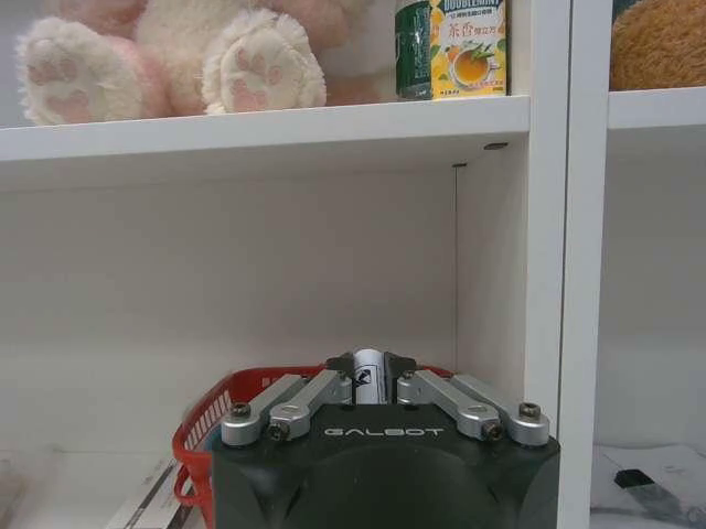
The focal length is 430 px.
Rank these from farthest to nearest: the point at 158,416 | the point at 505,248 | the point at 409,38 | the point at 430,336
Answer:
the point at 158,416
the point at 430,336
the point at 409,38
the point at 505,248

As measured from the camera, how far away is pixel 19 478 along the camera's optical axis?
1.589 ft

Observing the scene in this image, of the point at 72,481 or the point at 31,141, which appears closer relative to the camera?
the point at 31,141

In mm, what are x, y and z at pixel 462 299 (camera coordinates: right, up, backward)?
(115, -31, -430)

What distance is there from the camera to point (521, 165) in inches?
9.08

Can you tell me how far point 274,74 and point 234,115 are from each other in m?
0.04

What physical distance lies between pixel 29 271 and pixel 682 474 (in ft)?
2.41

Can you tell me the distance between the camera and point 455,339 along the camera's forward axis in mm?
477

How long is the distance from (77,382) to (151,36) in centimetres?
42.0

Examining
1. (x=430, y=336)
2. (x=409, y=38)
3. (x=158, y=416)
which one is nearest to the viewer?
(x=409, y=38)

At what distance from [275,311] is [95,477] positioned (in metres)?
0.28

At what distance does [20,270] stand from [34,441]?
0.22 metres

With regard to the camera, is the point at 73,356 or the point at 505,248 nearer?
the point at 505,248

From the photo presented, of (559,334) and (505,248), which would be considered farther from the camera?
(505,248)

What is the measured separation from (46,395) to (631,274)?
2.277 feet

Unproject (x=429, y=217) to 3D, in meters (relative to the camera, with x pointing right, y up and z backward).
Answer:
(0.087, 0.054, -0.459)

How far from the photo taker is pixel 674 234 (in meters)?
0.44

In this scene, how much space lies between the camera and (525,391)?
0.24m

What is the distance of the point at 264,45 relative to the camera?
23.9cm

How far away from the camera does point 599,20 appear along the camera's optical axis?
205mm

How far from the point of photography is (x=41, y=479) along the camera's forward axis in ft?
1.59

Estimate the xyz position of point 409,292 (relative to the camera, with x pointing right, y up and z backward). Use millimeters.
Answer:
(68, -26, -473)

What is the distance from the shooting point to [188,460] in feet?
1.06
